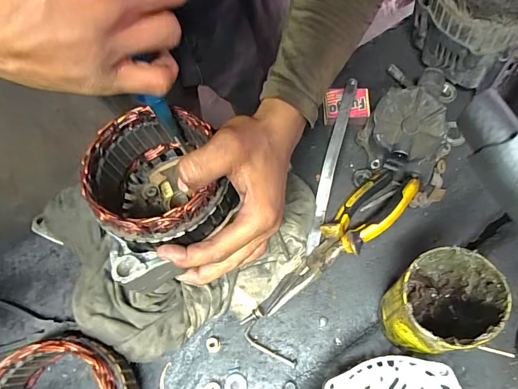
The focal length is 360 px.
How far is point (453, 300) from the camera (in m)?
0.280
